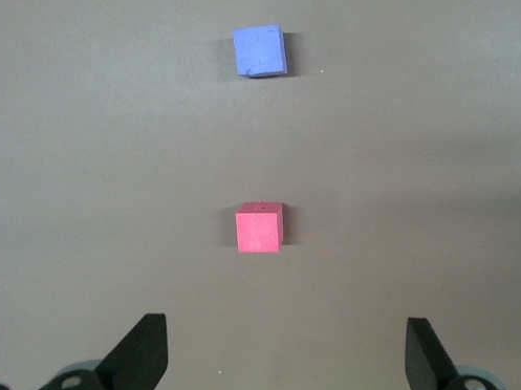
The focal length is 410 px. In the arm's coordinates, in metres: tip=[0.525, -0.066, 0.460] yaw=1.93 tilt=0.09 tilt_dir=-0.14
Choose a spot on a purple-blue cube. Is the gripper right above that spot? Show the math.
Purple-blue cube: pixel (259, 45)
Spot straight below the gripper: (319, 176)
Gap right in the image ≈ -0.073 m
Gap up in the image ≈ 0.183 m
Image right, in the arm's axes = (cos(yaw), sin(yaw)) = (cos(1.93), sin(1.93)) = (-0.352, 0.936)
Image up, in the arm's axes = (-sin(yaw), cos(yaw)) = (-0.936, -0.352)
Move = gap right × image right + gap up × image up = -0.073 × (-0.352, 0.936) + 0.183 × (-0.936, -0.352) = (-0.146, -0.133) m
New position = tip + move = (0.525, -0.066) + (-0.146, -0.133) = (0.379, -0.199) m
Distance to move = √((-0.146)² + (-0.133)²) = 0.197 m
Lined up (within 0.02 m)? 0.197 ≥ 0.02, so no
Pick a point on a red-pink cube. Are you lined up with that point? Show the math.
Red-pink cube: pixel (259, 218)
Spot straight below the gripper: (319, 176)
Gap right in the image ≈ -0.085 m
Gap up in the image ≈ -0.052 m
Image right, in the arm's axes = (cos(yaw), sin(yaw)) = (cos(1.93), sin(1.93)) = (-0.352, 0.936)
Image up, in the arm's axes = (-sin(yaw), cos(yaw)) = (-0.936, -0.352)
Move = gap right × image right + gap up × image up = -0.085 × (-0.352, 0.936) + (-0.052) × (-0.936, -0.352) = (0.079, -0.061) m
New position = tip + move = (0.525, -0.066) + (0.079, -0.061) = (0.604, -0.127) m
Distance to move = √(0.079² + (-0.061)²) = 0.100 m
Lined up (within 0.02 m)? 0.100 ≥ 0.02, so no
